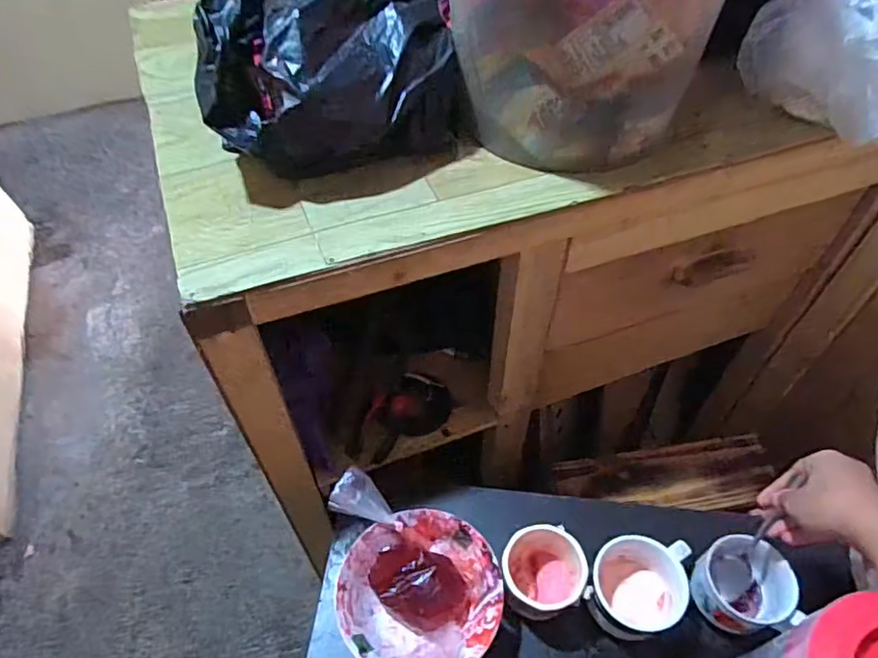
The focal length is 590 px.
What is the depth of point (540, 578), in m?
0.540
